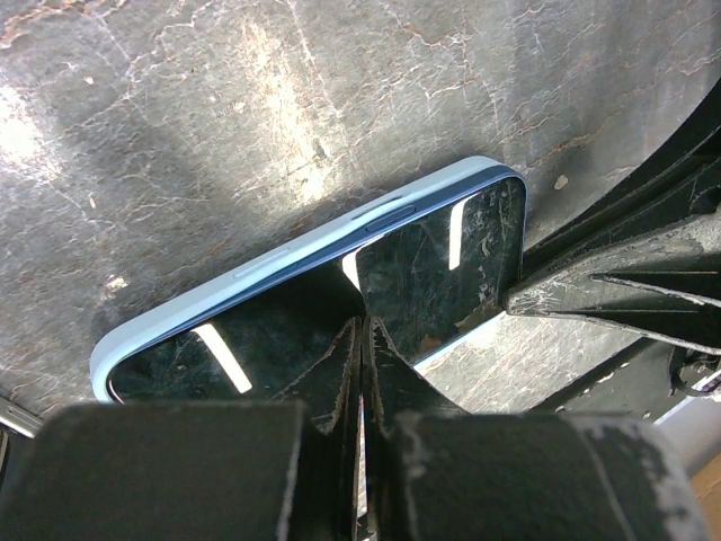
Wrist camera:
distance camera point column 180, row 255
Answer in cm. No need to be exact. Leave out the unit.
13
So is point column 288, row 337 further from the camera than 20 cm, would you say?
no
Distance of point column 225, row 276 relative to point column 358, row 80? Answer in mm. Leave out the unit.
69
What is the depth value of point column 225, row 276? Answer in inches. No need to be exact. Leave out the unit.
5
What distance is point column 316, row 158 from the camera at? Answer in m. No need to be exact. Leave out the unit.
0.13
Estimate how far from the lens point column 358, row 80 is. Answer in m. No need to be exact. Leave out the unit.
0.13
